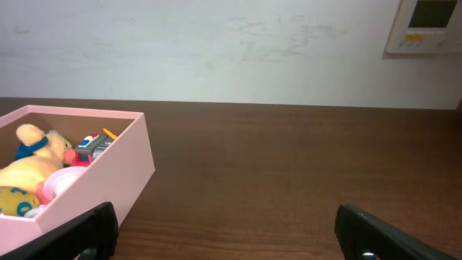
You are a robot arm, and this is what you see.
Only counting the approach direction, the yellow lettered ball at (x=19, y=201) is forward of the fingertip plane by 11.8 cm.
Relative to the jaws, the side-to-side position of the yellow lettered ball at (x=19, y=201) is 22.2 cm to the left.
